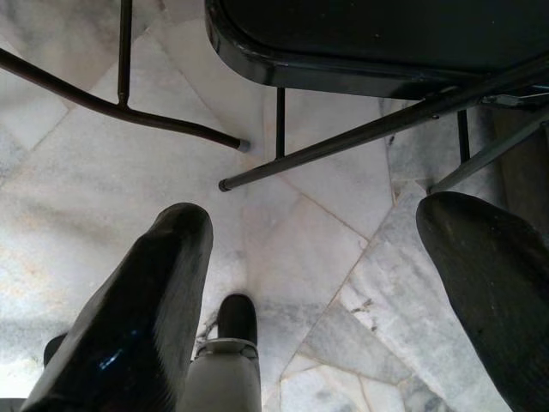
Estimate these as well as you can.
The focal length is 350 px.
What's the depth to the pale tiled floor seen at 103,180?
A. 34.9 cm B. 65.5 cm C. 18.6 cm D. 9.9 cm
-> B
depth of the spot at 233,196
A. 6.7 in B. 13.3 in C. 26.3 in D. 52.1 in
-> C
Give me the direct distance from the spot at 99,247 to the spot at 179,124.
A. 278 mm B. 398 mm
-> A
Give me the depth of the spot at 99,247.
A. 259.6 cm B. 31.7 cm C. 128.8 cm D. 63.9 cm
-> D
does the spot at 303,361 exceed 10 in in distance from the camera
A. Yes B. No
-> A
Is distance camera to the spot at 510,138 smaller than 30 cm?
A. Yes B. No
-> B
